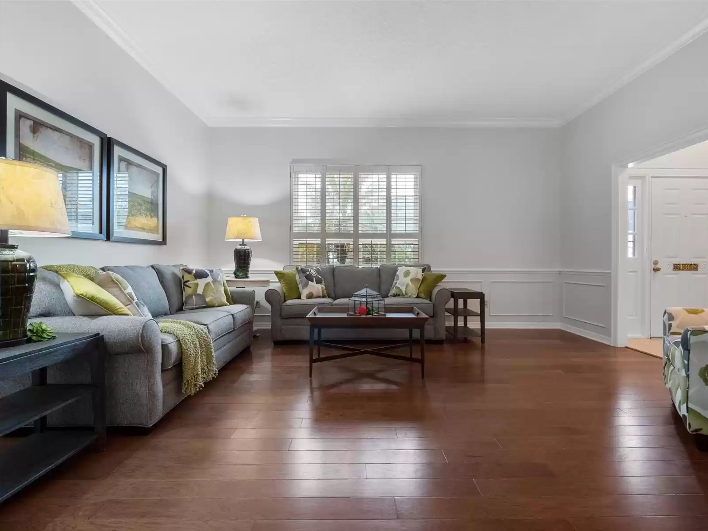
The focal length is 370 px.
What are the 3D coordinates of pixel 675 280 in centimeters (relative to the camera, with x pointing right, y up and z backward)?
(377, -18, -433)

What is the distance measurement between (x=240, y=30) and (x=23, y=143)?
185cm

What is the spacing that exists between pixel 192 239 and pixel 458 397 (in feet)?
12.3

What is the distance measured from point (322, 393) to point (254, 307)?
1786 mm

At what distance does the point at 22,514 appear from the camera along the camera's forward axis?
1.35 m

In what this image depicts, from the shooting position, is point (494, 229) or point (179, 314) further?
point (494, 229)

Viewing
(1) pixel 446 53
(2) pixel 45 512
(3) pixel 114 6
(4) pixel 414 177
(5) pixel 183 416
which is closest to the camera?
(2) pixel 45 512

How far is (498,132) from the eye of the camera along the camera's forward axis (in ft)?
16.9

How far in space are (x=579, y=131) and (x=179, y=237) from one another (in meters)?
5.18

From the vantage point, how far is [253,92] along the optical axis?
4.30 meters

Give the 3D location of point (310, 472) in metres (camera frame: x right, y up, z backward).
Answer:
(-0.20, -0.92, -1.64)

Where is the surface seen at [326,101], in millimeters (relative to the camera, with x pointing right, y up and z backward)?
(-342, 2009, -4503)

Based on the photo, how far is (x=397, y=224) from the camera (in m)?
5.18

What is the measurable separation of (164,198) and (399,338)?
3009 mm

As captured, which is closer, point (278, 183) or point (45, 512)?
point (45, 512)

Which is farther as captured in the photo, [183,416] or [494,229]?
[494,229]

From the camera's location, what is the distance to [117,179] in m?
3.16

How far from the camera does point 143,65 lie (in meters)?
3.55

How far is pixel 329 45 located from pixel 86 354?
3.06 metres

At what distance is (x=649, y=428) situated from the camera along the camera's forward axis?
2076 millimetres

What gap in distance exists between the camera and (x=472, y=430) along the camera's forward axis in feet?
6.71

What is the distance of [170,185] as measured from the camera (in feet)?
13.6

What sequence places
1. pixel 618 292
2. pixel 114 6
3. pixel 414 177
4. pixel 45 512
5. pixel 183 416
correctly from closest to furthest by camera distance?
1. pixel 45 512
2. pixel 183 416
3. pixel 114 6
4. pixel 618 292
5. pixel 414 177
